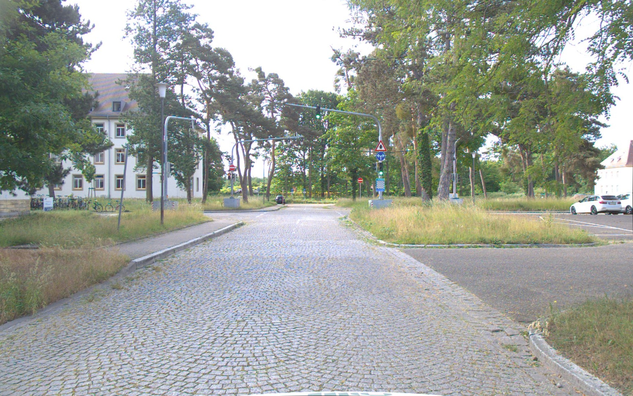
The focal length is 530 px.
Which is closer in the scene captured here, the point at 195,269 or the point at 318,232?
the point at 195,269

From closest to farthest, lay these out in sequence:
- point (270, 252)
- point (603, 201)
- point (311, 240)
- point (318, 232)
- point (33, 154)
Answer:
1. point (33, 154)
2. point (270, 252)
3. point (311, 240)
4. point (318, 232)
5. point (603, 201)

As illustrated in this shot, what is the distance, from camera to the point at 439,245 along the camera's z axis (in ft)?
53.2

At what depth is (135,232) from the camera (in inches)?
688

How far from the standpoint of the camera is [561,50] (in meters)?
7.39

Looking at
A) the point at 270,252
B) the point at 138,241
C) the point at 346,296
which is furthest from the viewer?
the point at 138,241

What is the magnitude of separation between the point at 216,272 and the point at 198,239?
7518 millimetres

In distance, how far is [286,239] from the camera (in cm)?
1807

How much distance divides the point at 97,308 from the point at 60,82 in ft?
16.6

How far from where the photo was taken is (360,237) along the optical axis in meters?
20.3

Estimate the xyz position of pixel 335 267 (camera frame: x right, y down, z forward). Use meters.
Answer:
(0.29, 1.45, 11.08)

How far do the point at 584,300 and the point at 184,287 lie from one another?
599 cm

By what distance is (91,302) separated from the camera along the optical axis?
8.06 m

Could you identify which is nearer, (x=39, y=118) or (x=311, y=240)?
(x=39, y=118)

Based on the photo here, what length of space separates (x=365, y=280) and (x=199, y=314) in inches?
140

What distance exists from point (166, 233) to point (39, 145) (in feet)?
30.4

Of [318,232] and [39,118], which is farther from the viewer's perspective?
[318,232]

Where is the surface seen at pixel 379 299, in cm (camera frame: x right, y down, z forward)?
(85, 147, 782)

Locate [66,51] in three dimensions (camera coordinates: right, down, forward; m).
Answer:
(-4.34, -2.32, 9.03)

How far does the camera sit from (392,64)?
7.78 m

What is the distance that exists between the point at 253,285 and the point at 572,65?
5.68 m

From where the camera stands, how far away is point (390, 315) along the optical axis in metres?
6.77

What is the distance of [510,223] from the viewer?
64.9 feet
